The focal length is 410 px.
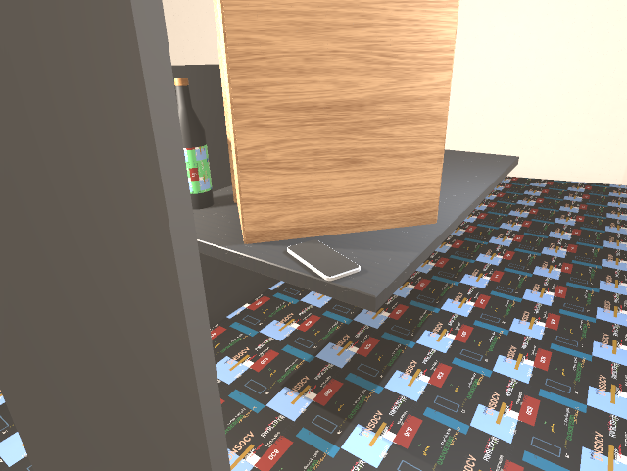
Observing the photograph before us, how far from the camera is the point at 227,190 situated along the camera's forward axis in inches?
44.98

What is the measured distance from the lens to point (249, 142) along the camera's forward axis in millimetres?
730

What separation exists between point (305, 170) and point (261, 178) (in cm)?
8.5

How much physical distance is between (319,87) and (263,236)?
29.8 cm

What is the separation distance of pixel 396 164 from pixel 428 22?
0.835ft

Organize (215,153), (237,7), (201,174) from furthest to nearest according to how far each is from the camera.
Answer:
(215,153) → (201,174) → (237,7)

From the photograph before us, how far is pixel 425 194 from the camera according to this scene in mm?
849

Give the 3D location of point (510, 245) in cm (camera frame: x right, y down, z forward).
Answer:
(105.7, 5.5, 218.1)

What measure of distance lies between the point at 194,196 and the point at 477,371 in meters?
1.028

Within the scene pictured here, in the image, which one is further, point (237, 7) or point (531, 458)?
point (531, 458)

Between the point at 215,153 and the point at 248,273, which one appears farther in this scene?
the point at 248,273

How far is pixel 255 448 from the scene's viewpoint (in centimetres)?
106.8

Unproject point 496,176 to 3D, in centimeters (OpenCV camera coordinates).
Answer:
(54.8, -17.8, 122.1)

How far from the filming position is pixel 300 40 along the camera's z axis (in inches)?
26.96

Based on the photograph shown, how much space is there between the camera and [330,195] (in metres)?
0.803

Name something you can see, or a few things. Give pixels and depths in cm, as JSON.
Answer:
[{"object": "phone", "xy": [323, 260], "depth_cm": 71.1}, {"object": "bottle", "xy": [194, 148], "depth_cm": 94.7}]

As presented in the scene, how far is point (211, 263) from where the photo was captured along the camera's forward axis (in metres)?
1.497

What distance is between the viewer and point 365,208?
831 mm
